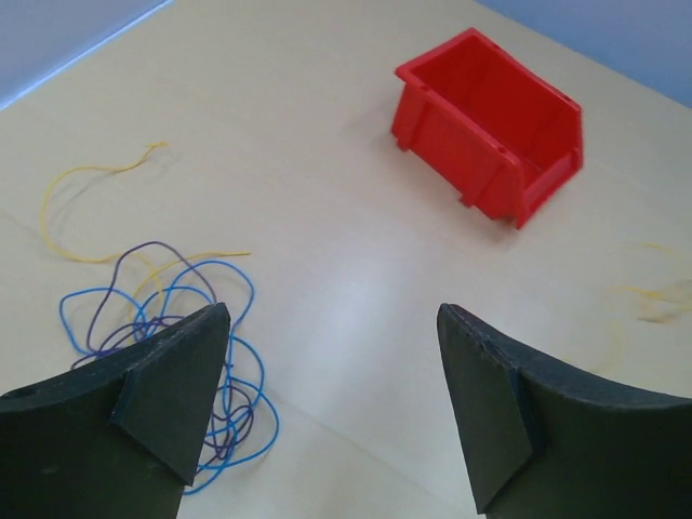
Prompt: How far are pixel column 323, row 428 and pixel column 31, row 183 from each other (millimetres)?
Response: 316

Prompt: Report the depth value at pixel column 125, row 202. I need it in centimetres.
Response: 36.0

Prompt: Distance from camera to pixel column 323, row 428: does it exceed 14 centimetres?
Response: Yes.

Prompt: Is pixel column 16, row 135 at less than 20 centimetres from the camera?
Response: No.

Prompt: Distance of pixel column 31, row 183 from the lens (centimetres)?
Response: 35.4

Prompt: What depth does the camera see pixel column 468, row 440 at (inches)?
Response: 4.7

